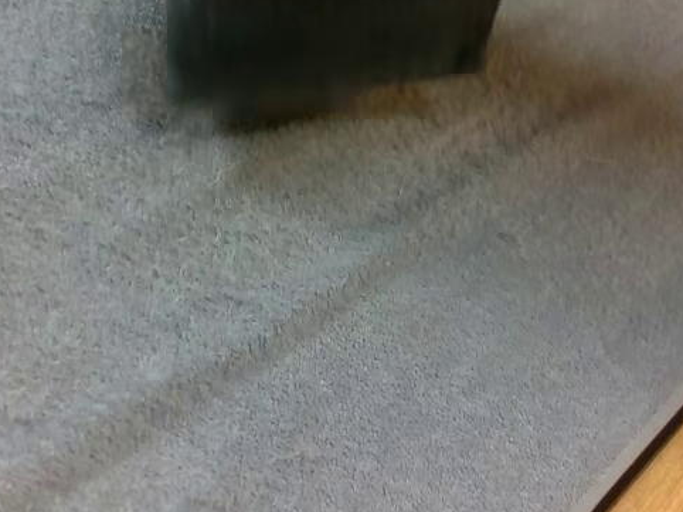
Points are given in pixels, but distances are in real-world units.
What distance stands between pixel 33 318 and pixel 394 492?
148mm

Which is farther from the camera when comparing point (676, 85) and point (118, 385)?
point (676, 85)

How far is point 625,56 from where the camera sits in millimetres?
478

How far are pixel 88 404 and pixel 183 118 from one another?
0.128m

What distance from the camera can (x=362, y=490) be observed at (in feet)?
1.061

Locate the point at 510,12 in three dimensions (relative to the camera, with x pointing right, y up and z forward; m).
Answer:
(0.089, 0.128, 0.461)

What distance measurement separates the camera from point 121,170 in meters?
0.349

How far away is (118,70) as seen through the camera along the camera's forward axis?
36.8 cm

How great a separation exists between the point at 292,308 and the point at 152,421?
0.235ft

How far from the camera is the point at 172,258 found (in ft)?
1.112

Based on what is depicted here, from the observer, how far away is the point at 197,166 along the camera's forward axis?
1.181 feet

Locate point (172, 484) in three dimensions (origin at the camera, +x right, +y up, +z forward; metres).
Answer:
(-0.059, -0.080, 0.302)

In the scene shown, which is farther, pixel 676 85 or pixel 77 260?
pixel 676 85

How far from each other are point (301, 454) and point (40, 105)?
17.1cm

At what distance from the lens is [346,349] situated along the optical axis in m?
0.346

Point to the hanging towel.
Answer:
(336, 23)

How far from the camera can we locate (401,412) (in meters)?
0.342
